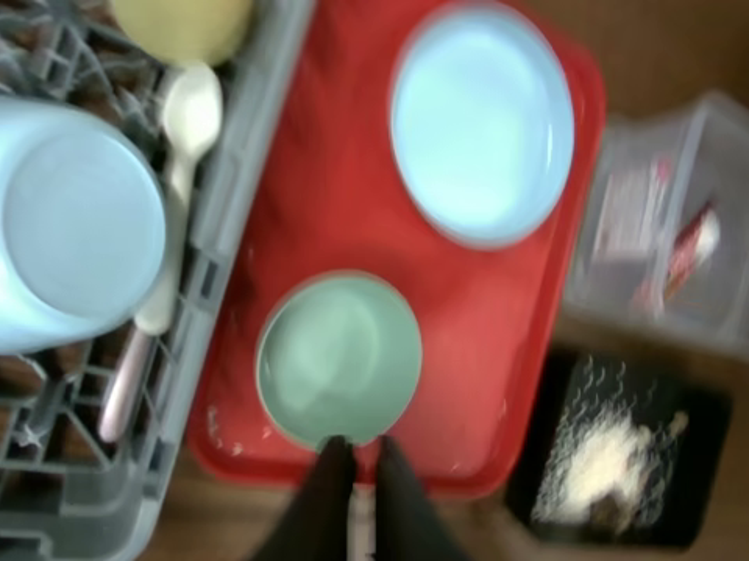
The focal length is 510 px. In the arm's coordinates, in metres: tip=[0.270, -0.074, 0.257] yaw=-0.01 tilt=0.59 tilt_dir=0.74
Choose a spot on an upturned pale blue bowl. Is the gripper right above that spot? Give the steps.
Upturned pale blue bowl: pixel (14, 218)
Going straight down, the gripper lands at: (212, 328)
Error right in the image ≈ -0.076 m
Error up in the image ≈ 0.050 m
Image right, in the arm's axes = (cos(yaw), sin(yaw)) = (cos(-0.01), sin(-0.01)) = (1.000, -0.010)
Image up, in the arm's axes = (-sin(yaw), cos(yaw)) = (0.010, 1.000)
Move = error right * image right + error up * image up = -0.076 * (1.000, -0.010) + 0.050 * (0.010, 1.000) = (-0.075, 0.051) m
New position = tip + move = (0.270, -0.074) + (-0.075, 0.051) = (0.195, -0.023) m
Distance to move = sqrt((-0.075)^2 + 0.051^2) = 0.091 m
Lined up (within 0.02 m)? 0.091 >= 0.02, so no
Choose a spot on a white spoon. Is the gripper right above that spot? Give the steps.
White spoon: pixel (191, 116)
Going straight down, the gripper lands at: (212, 328)
Error right in the image ≈ -0.001 m
Error up in the image ≈ 0.116 m
Image right, in the arm's axes = (cos(yaw), sin(yaw)) = (cos(-0.01), sin(-0.01)) = (1.000, -0.010)
Image up, in the arm's axes = (-sin(yaw), cos(yaw)) = (0.010, 1.000)
Move = error right * image right + error up * image up = -0.001 * (1.000, -0.010) + 0.116 * (0.010, 1.000) = (0.000, 0.116) m
New position = tip + move = (0.270, -0.074) + (0.000, 0.116) = (0.270, 0.042) m
Distance to move = sqrt(0.000^2 + 0.116^2) = 0.116 m
Lined up (within 0.02 m)? 0.116 >= 0.02, so no
